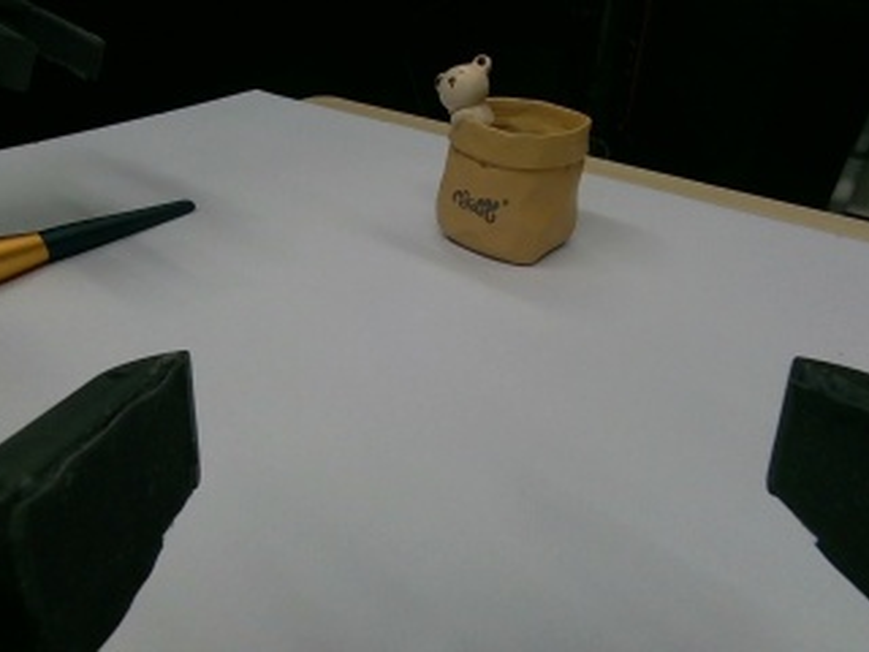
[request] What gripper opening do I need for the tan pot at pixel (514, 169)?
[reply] approx. 76 mm
